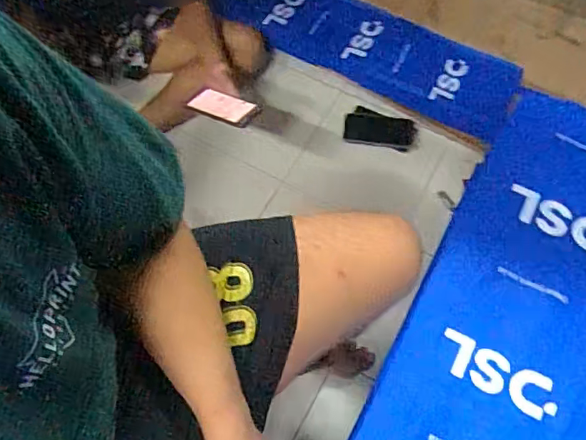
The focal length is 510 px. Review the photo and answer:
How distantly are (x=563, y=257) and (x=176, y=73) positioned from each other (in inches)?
37.48

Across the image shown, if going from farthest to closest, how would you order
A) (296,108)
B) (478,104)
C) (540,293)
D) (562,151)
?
1. (296,108)
2. (478,104)
3. (562,151)
4. (540,293)

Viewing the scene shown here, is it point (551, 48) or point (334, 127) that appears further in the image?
point (551, 48)

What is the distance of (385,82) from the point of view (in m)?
1.276

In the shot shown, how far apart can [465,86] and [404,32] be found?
197 mm

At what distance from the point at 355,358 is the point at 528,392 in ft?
1.395

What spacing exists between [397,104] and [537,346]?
2.454 ft

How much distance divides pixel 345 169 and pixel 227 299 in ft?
2.551

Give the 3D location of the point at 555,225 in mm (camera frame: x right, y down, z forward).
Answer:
(357, 7, 697)

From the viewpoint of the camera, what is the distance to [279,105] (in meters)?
1.316

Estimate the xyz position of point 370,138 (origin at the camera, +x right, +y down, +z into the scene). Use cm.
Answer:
(18.6, -19.7, 123.1)

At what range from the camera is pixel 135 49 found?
118.2 cm

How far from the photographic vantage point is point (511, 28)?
1433 millimetres

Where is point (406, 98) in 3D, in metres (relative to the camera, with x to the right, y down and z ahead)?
(0.280, -0.300, 1.260)

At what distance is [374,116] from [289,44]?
12.82 inches

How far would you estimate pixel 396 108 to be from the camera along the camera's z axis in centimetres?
124.1

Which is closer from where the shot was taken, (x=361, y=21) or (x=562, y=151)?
(x=562, y=151)

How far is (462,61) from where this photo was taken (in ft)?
3.995

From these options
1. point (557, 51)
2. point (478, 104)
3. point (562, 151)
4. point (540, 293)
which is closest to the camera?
point (540, 293)

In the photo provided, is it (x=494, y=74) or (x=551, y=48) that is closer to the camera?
(x=494, y=74)

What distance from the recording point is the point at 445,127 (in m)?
1.200

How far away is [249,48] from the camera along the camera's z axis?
1.256 metres

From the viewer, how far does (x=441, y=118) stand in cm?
121.3
